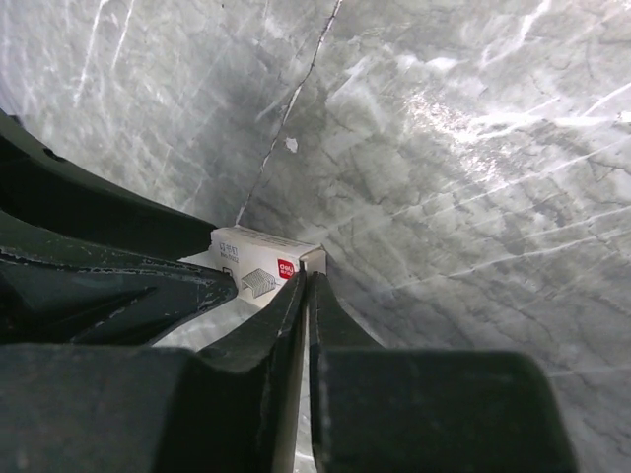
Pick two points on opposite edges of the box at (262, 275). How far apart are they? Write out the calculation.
Actual size ~ 3.2 cm
Edges: (255, 306), (272, 236)
Size in the image = sqrt((272 - 255)**2 + (306 - 236)**2) = 72 px
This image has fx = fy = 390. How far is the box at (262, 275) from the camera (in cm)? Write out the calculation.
Distance from the camera = focal length * actual size / size in the image = 390 * 3.2 / 72 = 17.3 cm
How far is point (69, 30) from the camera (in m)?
0.273
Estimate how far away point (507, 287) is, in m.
0.110
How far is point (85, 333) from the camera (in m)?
0.143
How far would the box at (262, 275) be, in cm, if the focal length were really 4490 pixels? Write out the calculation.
Distance from the camera = focal length * actual size / size in the image = 4490 * 3.2 / 72 = 199.6 cm
